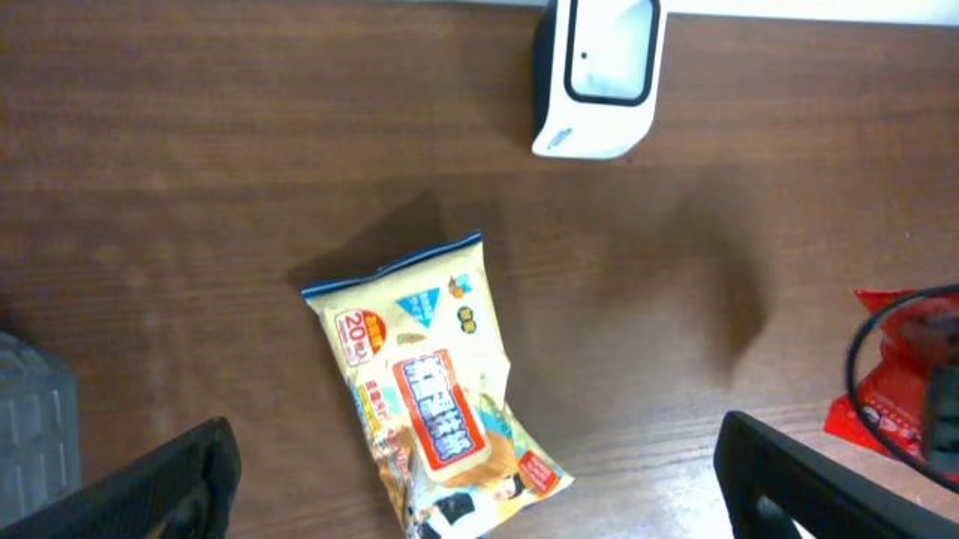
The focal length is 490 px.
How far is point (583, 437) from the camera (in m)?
0.417
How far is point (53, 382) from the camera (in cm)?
30.1
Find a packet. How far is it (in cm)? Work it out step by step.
Location: (408, 316)
Edges: (362, 423), (508, 368)
Size in pixels = √((508 − 362)² + (423 − 368)²) = 156 px
Actual size ≈ 11.2 cm
Distance = focal length × actual size ÷ size in pixels = 490 × 11.2 ÷ 156 = 35.2 cm
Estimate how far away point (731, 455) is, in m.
0.090
